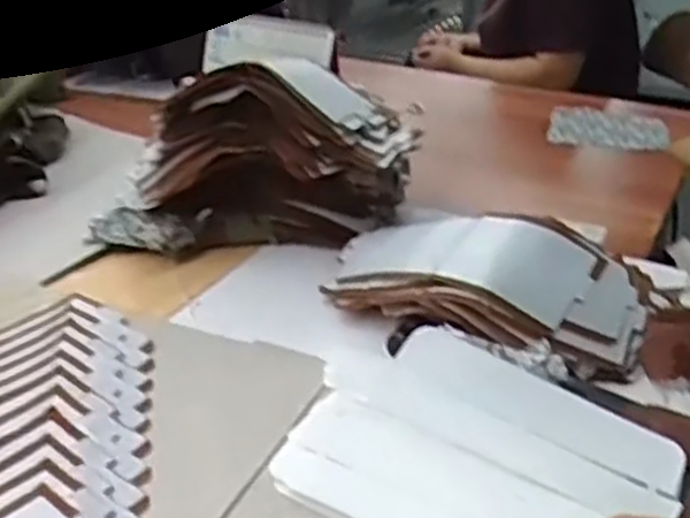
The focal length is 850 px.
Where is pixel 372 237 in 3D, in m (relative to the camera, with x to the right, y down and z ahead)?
(0.027, -0.021, 0.851)

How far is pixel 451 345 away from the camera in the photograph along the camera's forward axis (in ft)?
2.103

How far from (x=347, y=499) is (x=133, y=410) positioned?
19.2 cm

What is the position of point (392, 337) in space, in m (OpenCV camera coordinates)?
(0.041, 0.067, 0.723)

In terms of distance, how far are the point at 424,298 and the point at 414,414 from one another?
0.129m

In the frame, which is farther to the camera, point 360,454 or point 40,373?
point 40,373

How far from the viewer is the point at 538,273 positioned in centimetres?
74.9

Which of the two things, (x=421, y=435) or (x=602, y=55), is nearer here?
(x=421, y=435)

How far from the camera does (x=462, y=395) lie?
2.051ft

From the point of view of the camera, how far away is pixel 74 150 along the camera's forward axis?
3.735 ft

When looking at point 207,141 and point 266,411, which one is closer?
point 266,411

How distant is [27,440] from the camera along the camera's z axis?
0.610 m

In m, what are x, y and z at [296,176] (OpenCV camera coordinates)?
(-0.049, -0.082, 0.848)

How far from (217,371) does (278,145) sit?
0.849ft

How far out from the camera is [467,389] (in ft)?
2.053

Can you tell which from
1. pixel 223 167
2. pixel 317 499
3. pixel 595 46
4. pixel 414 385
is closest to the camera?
pixel 317 499

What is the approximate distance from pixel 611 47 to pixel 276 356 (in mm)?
1300

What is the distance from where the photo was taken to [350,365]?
2.226 feet

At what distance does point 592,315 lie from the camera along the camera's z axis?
0.726 meters

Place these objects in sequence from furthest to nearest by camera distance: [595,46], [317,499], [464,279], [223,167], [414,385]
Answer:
[595,46] > [223,167] > [464,279] > [414,385] > [317,499]

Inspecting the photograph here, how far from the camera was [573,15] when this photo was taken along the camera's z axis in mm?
1688

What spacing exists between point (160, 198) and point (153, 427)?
1.016ft

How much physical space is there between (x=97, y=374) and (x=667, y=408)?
1.490ft
